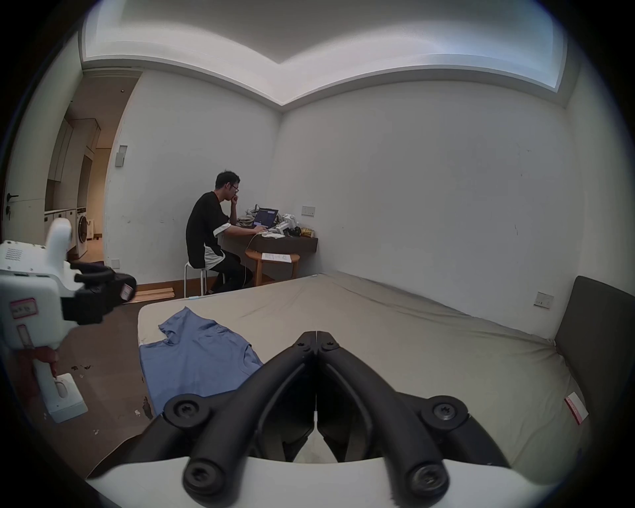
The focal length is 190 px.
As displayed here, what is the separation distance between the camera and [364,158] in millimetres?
1447

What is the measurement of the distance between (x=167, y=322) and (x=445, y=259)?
1.588 metres

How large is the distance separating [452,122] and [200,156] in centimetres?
232.7

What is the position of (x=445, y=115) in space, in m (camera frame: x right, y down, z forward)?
(0.984, -1.074, 0.954)

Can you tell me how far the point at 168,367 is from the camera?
1.170 ft

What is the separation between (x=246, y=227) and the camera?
72.57 inches

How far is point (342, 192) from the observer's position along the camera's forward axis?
5.317 feet

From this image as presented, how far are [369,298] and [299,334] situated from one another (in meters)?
0.603

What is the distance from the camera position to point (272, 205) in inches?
87.89

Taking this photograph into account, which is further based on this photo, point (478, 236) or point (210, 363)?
point (478, 236)

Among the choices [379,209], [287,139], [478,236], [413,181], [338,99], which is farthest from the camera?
[287,139]

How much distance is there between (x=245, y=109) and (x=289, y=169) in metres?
0.990

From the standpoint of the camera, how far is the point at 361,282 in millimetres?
1437

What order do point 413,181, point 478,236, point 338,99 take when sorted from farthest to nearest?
point 338,99 > point 413,181 > point 478,236

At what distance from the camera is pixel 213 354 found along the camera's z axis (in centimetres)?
47.9

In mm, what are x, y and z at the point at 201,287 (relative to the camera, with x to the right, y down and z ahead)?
(-939, 271, 1315)

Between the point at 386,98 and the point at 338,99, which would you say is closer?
the point at 386,98

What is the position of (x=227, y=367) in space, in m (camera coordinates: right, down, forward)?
(-0.268, 0.336, 0.447)

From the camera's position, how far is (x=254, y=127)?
187.3 cm

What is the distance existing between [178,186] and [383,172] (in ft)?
6.329

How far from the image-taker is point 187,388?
32.5 cm

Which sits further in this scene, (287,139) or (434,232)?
(287,139)

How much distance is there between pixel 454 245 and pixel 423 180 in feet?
1.692
